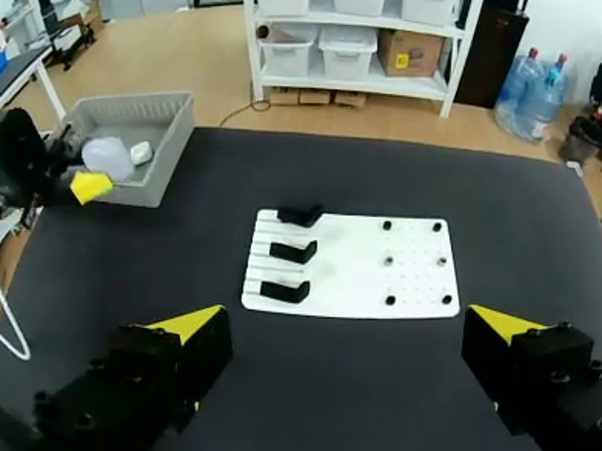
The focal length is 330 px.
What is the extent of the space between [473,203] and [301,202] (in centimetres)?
29.3

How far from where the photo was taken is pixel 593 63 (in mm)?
1406

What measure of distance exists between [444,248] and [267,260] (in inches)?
10.26

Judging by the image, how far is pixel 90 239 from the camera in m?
0.50

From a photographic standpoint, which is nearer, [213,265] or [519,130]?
[213,265]

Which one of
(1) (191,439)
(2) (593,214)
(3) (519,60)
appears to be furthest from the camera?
(3) (519,60)

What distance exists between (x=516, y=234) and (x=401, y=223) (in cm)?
20.7

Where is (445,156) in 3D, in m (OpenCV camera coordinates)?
(0.271, -0.130, 0.562)

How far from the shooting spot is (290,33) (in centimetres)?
162.4

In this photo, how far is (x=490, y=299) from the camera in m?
0.41

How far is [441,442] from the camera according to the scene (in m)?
0.31

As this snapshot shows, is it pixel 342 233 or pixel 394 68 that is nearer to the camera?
pixel 342 233

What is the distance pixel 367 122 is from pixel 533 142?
42.33 inches

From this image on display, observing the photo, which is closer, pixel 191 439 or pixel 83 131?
pixel 191 439

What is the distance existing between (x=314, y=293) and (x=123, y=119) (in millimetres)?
584

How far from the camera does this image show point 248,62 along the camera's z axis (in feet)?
7.08

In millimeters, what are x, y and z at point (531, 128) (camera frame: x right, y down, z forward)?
(1357, -567, 1519)

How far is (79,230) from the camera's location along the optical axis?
51.5cm

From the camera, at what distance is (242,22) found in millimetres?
2588

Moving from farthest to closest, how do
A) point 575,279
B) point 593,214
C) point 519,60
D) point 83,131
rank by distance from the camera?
point 519,60
point 83,131
point 593,214
point 575,279

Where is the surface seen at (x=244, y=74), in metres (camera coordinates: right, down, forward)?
(-0.427, -1.025, 2.067)

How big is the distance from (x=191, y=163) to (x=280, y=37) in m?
1.35

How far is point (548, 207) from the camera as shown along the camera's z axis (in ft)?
1.59
